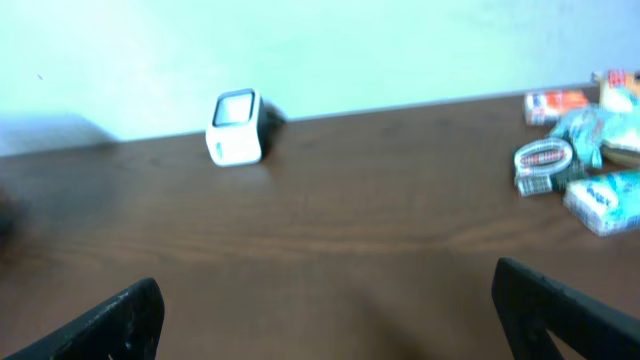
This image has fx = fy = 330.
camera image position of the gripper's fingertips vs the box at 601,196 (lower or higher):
lower
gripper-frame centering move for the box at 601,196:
right: 27.8 centimetres and down: 7.6 centimetres
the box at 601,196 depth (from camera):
31.6 centimetres
